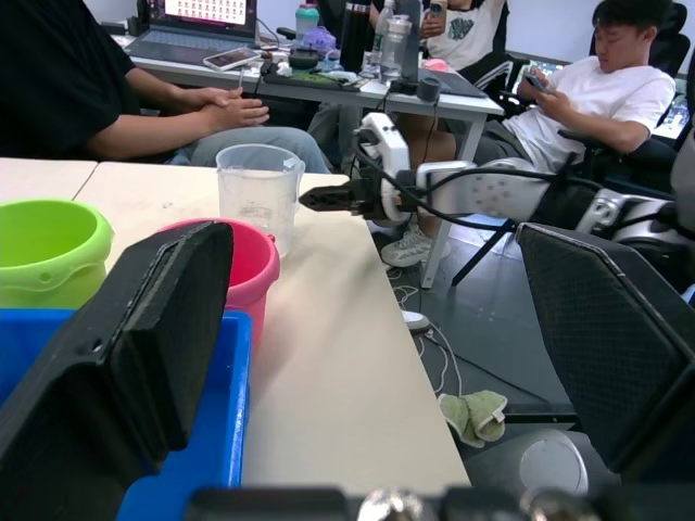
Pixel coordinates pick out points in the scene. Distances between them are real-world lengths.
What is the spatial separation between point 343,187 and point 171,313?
1.398 ft

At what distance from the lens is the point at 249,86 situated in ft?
3.408

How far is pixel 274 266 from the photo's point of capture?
1.033 ft

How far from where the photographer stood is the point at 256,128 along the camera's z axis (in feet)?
3.056

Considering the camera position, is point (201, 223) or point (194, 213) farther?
point (194, 213)

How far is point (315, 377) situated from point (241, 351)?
4.41 inches

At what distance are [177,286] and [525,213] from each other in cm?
41.4

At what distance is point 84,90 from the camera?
810 millimetres

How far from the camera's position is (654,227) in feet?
1.106

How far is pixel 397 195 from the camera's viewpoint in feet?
1.467

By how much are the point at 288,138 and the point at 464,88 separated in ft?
2.013

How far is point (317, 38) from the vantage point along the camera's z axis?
4.331 feet

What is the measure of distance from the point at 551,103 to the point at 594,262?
63.85 inches

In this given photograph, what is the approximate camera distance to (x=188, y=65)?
3.369ft

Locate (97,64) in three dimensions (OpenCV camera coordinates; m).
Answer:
(-0.501, -0.399, 0.863)

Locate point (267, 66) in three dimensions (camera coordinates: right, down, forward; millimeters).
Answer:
(-192, -490, 1075)

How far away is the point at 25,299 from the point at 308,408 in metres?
0.212

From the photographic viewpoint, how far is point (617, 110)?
1.482m

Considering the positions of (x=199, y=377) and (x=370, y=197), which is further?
(x=370, y=197)

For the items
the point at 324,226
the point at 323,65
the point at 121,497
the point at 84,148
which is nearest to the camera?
the point at 121,497

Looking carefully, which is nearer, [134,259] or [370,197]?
[134,259]

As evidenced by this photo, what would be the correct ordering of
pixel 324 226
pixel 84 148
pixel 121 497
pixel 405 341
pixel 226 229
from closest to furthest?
pixel 121 497, pixel 226 229, pixel 405 341, pixel 324 226, pixel 84 148

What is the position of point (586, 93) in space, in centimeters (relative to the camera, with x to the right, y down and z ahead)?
(89.6, -61.5, 155.5)
